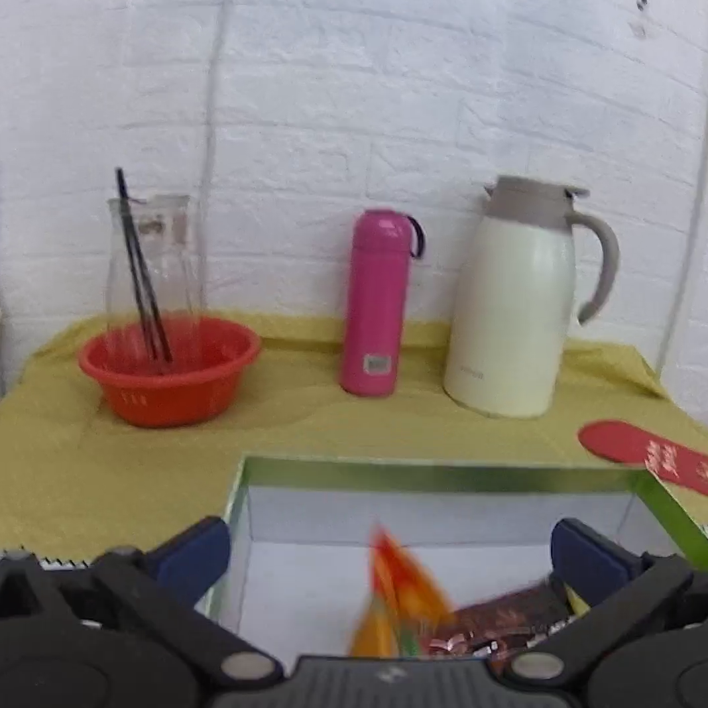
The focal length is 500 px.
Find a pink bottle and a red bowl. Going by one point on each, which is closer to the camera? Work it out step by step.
Pink bottle: at (381, 253), depth ~ 48.4 cm
Red bowl: at (179, 396), depth ~ 39.8 cm
Depths: 39.8 < 48.4
Closer: red bowl
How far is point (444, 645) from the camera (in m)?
0.235
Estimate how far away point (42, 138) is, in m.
0.400
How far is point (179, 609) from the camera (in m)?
0.073
